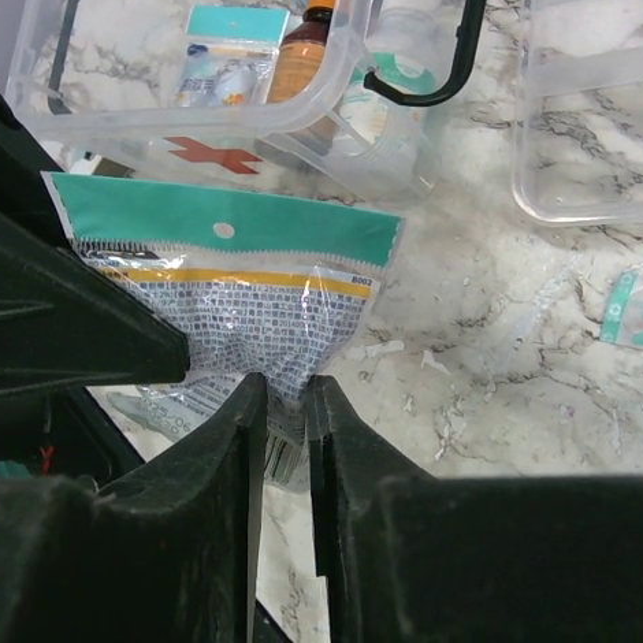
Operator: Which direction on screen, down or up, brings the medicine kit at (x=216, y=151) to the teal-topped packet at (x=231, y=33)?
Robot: up
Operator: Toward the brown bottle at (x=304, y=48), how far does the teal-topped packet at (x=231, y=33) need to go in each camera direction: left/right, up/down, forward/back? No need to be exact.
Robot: right by 5 centimetres, down by 4 centimetres, back by 6 centimetres
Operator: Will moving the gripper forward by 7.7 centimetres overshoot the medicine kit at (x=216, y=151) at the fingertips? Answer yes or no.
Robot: no
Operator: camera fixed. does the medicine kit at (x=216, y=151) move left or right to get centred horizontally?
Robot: right
